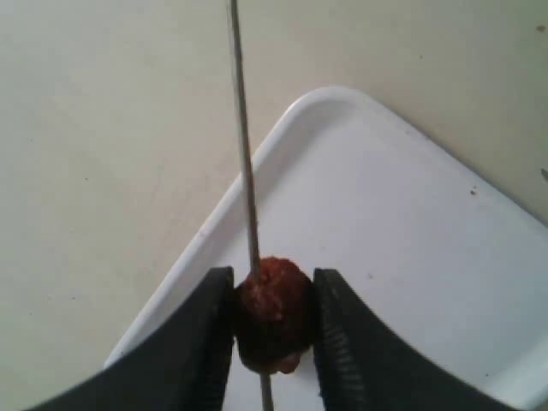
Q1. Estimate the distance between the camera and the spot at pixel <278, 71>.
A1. Depth: 21.9 cm.

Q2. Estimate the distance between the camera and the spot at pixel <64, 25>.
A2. It's roughly 24.1 cm from the lens.

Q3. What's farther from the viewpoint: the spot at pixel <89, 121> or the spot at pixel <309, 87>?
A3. The spot at pixel <89, 121> is the more distant one.

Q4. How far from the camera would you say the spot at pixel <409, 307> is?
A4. About 23.0 cm.

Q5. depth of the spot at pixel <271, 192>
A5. About 23.4 cm from the camera.

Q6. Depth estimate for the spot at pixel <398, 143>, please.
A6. It's roughly 21.1 cm from the lens.

